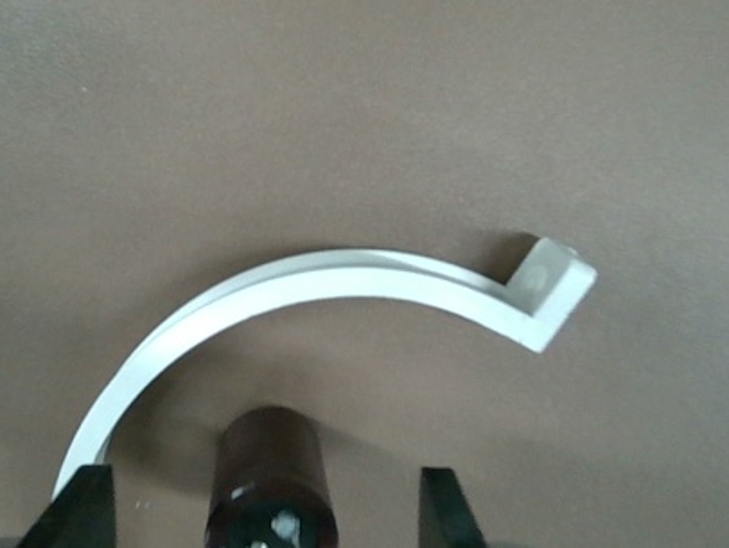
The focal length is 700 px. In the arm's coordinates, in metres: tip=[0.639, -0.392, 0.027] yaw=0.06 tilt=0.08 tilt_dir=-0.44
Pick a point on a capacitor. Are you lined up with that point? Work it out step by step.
Capacitor: at (272, 509)
Spot straight below the gripper: (265, 520)
Offset right in the image ≈ 0.002 m
Offset up in the image ≈ 0.011 m
Image right, in the arm's axes = (cos(yaw), sin(yaw)) = (cos(0.06), sin(0.06)) = (0.998, 0.060)
Image up, in the arm's axes = (-sin(yaw), cos(yaw)) = (-0.060, 0.998)
Move = offset right × image right + offset up × image up = 0.002 × (0.998, 0.060) + 0.011 × (-0.060, 0.998) = (0.001, 0.011) m
Goal = tip + move = (0.639, -0.392) + (0.001, 0.011) = (0.640, -0.381) m
Length of the move = √(0.001² + 0.011²) = 0.011 m
Lined up (within 0.02 m)? 0.011 < 0.02, so yes
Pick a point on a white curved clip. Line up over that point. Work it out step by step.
White curved clip: at (322, 277)
Spot straight below the gripper: (265, 520)
Offset right in the image ≈ 0.015 m
Offset up in the image ≈ 0.056 m
Image right, in the arm's axes = (cos(yaw), sin(yaw)) = (cos(0.06), sin(0.06)) = (0.998, 0.060)
Image up, in the arm's axes = (-sin(yaw), cos(yaw)) = (-0.060, 0.998)
Move = offset right × image right + offset up × image up = 0.015 × (0.998, 0.060) + 0.056 × (-0.060, 0.998) = (0.012, 0.057) m
Goal = tip + move = (0.639, -0.392) + (0.012, 0.057) = (0.651, -0.335) m
Length of the move = √(0.012² + 0.057²) = 0.058 m
Lined up before the move (within 0.02 m)? 0.058 ≥ 0.02, so no
